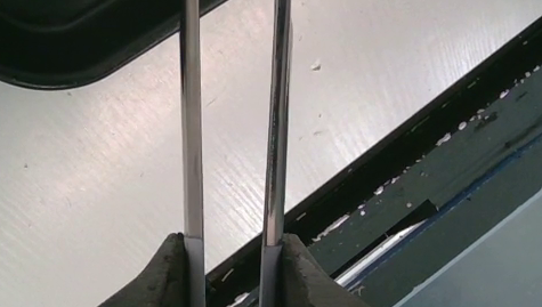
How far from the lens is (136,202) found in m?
0.240

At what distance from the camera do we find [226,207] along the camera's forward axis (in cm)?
26.7

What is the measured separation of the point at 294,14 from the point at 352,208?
0.441ft

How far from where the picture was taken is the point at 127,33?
0.182 meters

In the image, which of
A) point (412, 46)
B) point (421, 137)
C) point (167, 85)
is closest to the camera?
point (167, 85)

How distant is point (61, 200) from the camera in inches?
8.67

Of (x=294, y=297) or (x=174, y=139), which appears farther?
(x=174, y=139)

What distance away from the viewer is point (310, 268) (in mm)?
110

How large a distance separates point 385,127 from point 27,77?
7.74 inches

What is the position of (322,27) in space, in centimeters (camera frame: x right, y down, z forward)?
(2.4, -6.0, 24.0)

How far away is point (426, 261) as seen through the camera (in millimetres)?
375

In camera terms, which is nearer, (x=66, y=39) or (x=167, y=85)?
(x=66, y=39)

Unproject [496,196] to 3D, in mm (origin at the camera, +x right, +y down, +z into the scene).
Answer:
(168, 33, 374)

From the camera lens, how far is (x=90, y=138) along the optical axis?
213 millimetres

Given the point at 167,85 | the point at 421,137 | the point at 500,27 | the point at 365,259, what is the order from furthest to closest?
the point at 365,259
the point at 421,137
the point at 500,27
the point at 167,85

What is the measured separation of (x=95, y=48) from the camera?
18.2 centimetres

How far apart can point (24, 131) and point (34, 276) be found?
0.079m

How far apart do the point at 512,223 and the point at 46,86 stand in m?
0.371

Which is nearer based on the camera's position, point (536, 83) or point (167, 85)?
point (167, 85)

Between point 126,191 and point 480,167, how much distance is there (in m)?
0.246

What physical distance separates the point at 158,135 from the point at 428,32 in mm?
154

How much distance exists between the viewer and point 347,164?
293 mm

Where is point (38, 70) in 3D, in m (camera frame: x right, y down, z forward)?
(-0.083, -0.029, 0.171)
